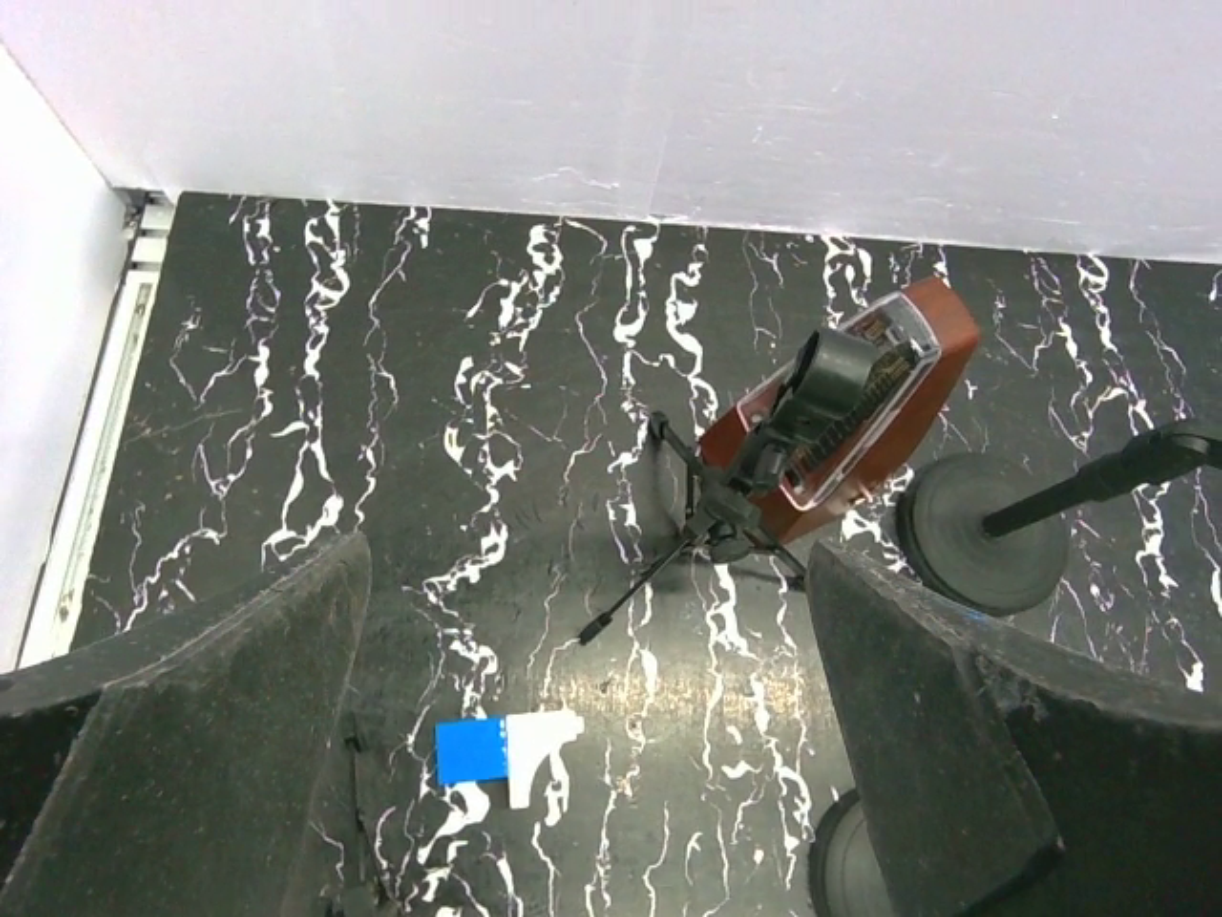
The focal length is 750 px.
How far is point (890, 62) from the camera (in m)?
0.46
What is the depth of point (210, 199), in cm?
55.4
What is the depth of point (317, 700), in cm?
12.3
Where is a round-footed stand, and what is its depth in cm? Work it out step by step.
Pixel: (1007, 574)
Endpoints: (905, 492), (1062, 571)
Apparent size = √((1062 − 905)² + (571 − 492)²) = 176 px
Actual size ≈ 11.6 cm
Distance from the camera = focal length × actual size / apparent size = 750 × 11.6 / 176 = 49.4 cm
